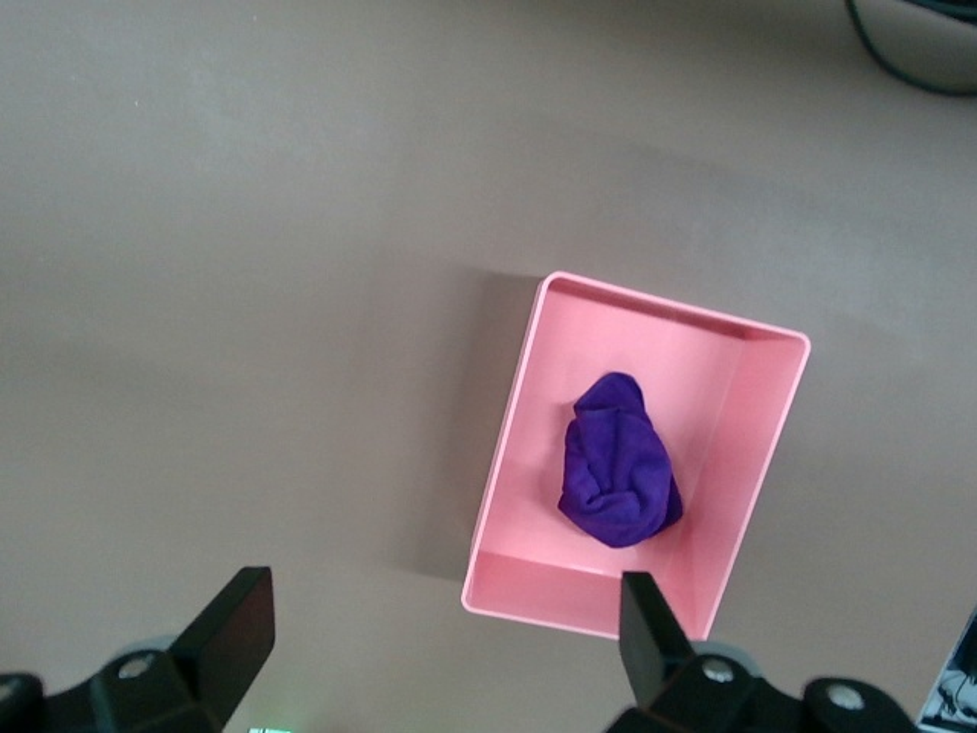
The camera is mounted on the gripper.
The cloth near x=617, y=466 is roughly 107 mm across.
